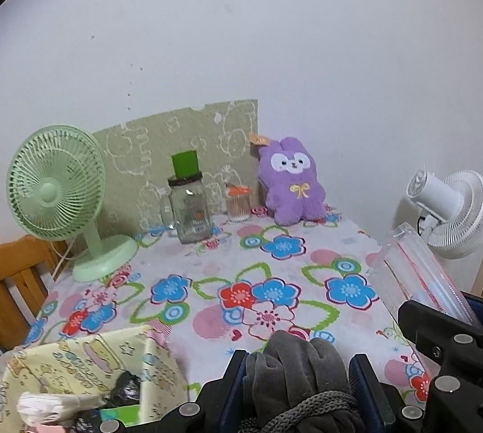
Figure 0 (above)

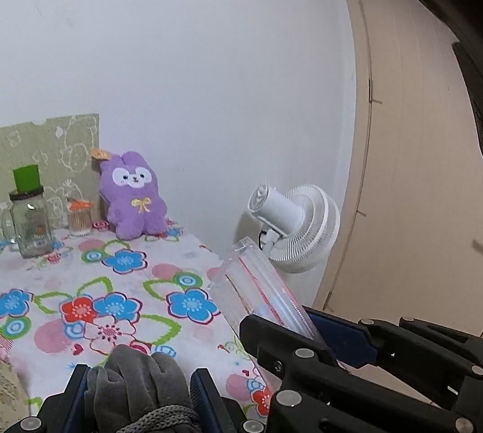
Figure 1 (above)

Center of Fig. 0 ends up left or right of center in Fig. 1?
Left
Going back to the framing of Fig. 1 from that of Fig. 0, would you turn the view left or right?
Right
